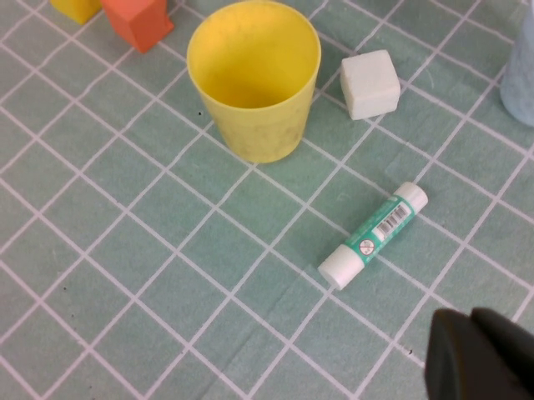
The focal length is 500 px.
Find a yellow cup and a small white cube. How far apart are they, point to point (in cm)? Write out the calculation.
Yellow cup: pixel (254, 52), depth ≈ 37.2 cm
Small white cube: pixel (370, 81), depth ≈ 39.0 cm
Gap in the image plane ≈ 9.0 cm
Depth gap = 39.0 − 37.2 = 1.8 cm
Straight-line distance = √(gap in the image plane² + depth gap²) = √(9.0² + 1.8²) = 9.2 cm
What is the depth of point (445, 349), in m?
0.099
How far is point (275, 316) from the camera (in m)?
0.359
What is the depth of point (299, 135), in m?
0.385
